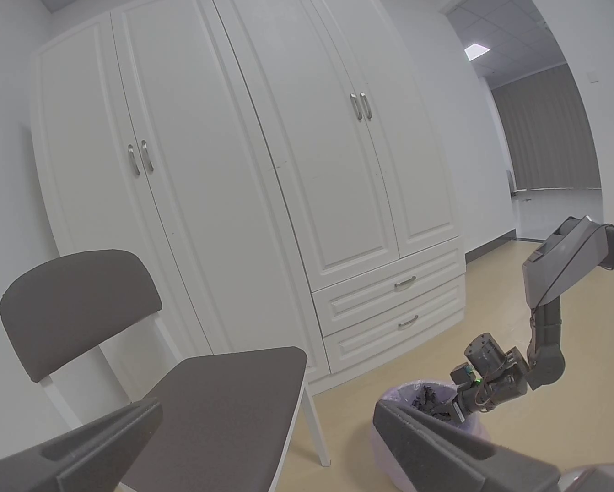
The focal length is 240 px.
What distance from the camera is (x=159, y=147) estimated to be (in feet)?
2.131

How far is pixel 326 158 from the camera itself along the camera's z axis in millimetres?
831

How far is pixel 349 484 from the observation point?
0.457 m

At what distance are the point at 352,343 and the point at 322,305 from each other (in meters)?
0.223

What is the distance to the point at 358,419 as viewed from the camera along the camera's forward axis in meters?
0.700

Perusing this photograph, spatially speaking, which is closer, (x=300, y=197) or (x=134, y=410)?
(x=134, y=410)

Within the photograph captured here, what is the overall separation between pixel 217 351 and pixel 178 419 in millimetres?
431

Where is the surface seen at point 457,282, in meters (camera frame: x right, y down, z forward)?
(0.744, 0.152, 1.077)

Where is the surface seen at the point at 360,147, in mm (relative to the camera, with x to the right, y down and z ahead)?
(202, -366, 872)

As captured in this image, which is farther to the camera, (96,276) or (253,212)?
(253,212)

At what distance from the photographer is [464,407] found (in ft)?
1.154

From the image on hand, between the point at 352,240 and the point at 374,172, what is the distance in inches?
10.87

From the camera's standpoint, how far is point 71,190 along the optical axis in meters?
0.549

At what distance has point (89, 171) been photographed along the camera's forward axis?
22.46 inches

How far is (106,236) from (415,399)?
3.387 ft

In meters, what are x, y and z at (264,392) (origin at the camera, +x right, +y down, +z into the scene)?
(-0.069, 0.258, 0.366)

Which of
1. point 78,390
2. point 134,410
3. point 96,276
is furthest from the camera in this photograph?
point 78,390

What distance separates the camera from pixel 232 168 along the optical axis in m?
0.729

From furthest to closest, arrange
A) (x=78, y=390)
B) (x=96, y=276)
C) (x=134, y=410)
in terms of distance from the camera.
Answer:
(x=78, y=390) > (x=96, y=276) > (x=134, y=410)

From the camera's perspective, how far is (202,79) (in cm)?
68.1

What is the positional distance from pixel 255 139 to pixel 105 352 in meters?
0.910

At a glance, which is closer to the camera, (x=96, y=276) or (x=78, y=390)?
(x=96, y=276)

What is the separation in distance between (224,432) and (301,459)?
0.500 m
